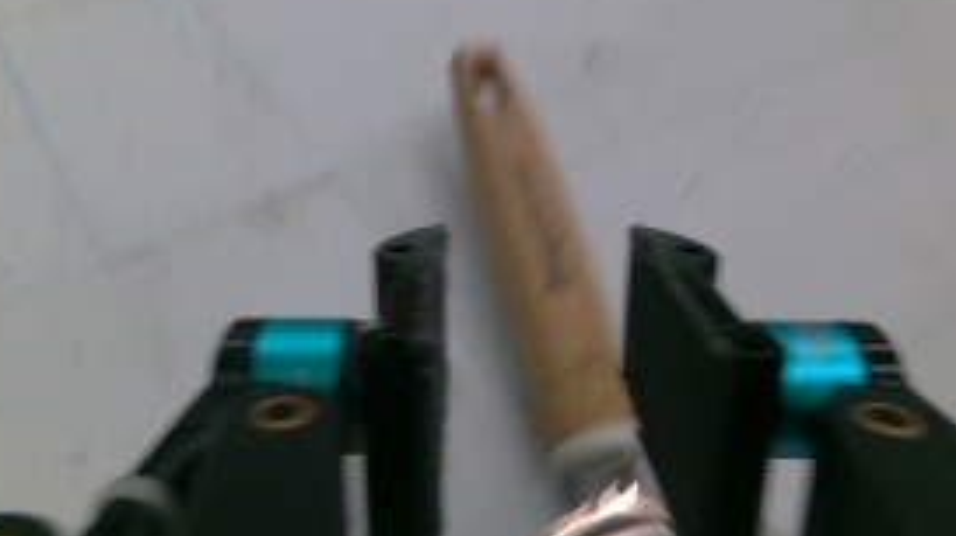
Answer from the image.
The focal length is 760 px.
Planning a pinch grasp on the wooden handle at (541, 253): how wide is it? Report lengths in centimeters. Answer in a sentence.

A gripper closing on the wooden handle at (541, 253) needs an opening of about 2.1 cm.

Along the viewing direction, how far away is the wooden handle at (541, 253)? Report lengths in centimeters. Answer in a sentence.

The wooden handle at (541, 253) sits 17.4 cm from the camera.

